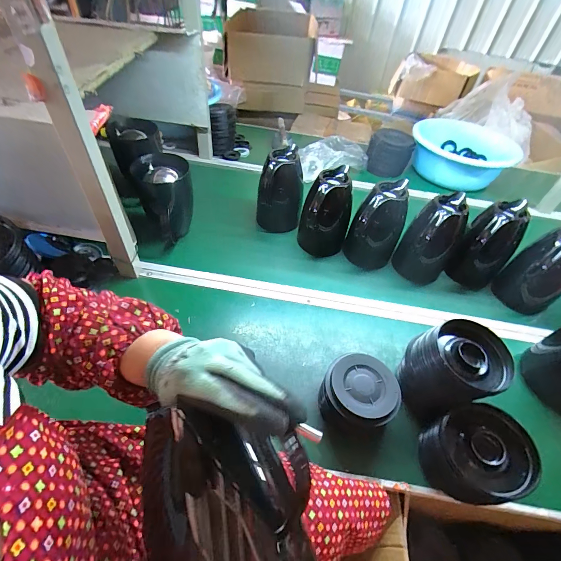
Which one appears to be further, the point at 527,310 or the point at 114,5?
the point at 114,5

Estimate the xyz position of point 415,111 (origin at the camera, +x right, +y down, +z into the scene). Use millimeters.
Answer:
(1050, -1315, 2370)

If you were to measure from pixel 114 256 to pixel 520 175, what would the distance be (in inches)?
52.09

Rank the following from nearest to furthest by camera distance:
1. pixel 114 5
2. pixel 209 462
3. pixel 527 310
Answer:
1. pixel 209 462
2. pixel 527 310
3. pixel 114 5

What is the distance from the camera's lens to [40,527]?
0.21 m

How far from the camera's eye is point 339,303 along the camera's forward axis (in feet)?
2.35

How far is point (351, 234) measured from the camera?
798 mm

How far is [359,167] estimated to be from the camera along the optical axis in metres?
1.14

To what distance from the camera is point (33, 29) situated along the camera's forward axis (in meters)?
0.37

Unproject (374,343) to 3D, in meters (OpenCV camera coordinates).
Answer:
(0.202, 0.136, 0.657)

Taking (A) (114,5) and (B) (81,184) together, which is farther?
(A) (114,5)

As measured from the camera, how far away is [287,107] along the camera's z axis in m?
1.80

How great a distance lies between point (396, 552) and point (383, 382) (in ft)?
0.81

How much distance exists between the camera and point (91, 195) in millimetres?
567

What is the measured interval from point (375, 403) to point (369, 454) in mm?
97

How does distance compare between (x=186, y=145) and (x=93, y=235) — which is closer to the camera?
(x=93, y=235)

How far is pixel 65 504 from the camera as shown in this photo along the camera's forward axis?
9.17 inches

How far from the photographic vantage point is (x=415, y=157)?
110.8 centimetres

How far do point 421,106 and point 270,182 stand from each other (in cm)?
222.5

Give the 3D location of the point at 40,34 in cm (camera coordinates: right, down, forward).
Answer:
(-29.7, -30.4, 37.8)

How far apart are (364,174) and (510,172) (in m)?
0.50

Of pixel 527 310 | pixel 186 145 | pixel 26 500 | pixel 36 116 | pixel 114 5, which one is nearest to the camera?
pixel 26 500

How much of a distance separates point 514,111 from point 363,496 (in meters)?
1.96
